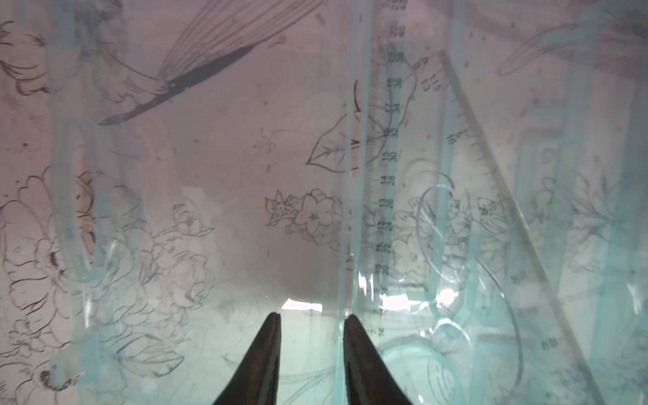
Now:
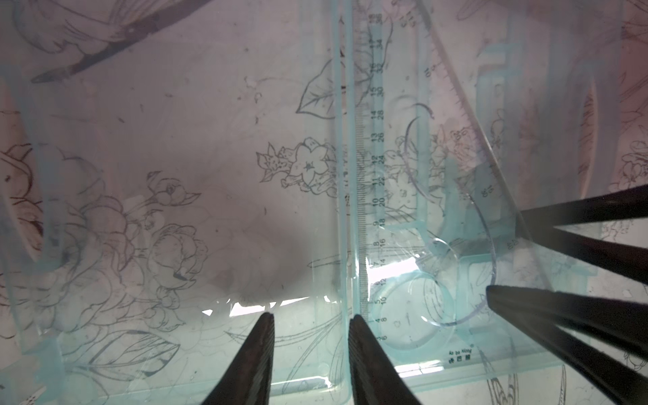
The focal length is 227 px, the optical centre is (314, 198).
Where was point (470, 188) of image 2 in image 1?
[498, 265]
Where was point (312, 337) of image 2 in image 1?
[300, 382]
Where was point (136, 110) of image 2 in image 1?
[170, 151]
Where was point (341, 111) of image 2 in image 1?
[351, 166]
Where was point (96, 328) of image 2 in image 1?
[123, 326]
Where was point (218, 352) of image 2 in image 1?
[214, 373]
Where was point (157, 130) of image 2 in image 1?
[184, 170]
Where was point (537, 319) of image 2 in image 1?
moved
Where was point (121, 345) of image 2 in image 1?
[140, 345]
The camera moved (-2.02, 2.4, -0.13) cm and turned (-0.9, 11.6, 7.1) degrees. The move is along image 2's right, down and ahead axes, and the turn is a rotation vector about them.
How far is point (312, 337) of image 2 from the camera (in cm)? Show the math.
In image 1: (300, 382)
Lens distortion: small, but non-square pixels can throw off triangulation
Depth by eye ≈ 12.8 cm
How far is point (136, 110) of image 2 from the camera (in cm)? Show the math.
In image 1: (170, 151)
Lens distortion: small
Without the rotation = (170, 151) rotated by (0.9, -11.6, -7.1) degrees = (88, 163)
Parallax in y = 163 - 110 = 53 px
Pixels from centre = 163 - 198 = -35 px
Depth = (focal length × move down - pixels from centre × move ahead) / parallax = (227 × 2.4 - (-35) × (-0.13)) / 53 = (544.8 - 4.55) / 53 = 540.25 / 53 = 10.2 cm
